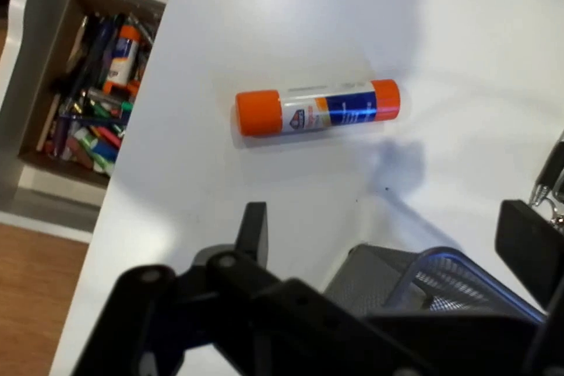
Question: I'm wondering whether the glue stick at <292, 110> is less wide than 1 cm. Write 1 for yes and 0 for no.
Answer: 0

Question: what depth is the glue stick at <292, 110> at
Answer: 26.4 cm

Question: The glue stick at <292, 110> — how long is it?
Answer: 10.6 cm

